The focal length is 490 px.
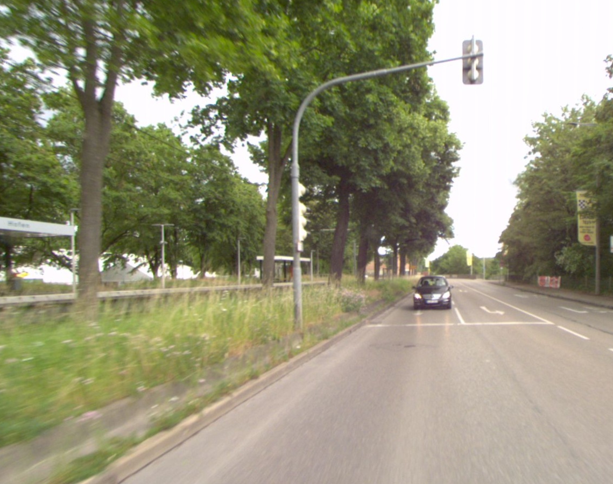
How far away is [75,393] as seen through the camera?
508cm

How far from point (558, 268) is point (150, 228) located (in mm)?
35177

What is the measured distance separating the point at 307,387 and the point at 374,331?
24.6 ft

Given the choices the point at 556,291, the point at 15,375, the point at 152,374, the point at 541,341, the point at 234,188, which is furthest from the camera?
the point at 234,188

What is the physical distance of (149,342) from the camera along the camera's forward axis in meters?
5.67

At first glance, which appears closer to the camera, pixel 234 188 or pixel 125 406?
pixel 125 406

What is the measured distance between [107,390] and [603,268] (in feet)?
112

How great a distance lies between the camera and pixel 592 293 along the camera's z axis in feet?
95.9

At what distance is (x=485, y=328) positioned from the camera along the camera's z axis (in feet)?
45.2

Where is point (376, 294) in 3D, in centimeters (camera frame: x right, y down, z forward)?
(377, 273, 2489)

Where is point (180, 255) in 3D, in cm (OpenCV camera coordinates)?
(-1061, 140, 4698)

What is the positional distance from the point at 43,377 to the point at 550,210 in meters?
40.6

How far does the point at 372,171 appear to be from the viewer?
51.4ft

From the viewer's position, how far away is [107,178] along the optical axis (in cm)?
3182

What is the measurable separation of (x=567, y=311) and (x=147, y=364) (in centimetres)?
1884

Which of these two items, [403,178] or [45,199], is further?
[45,199]

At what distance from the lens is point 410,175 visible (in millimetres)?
21443

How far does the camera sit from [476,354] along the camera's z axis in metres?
9.39

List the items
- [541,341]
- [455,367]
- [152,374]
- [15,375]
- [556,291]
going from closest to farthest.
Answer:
[15,375]
[152,374]
[455,367]
[541,341]
[556,291]

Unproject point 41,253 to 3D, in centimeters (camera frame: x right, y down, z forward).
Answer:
(-1451, 83, 3140)

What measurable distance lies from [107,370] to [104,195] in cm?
2791

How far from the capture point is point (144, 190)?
121 ft

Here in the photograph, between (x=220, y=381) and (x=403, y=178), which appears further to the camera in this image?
(x=403, y=178)
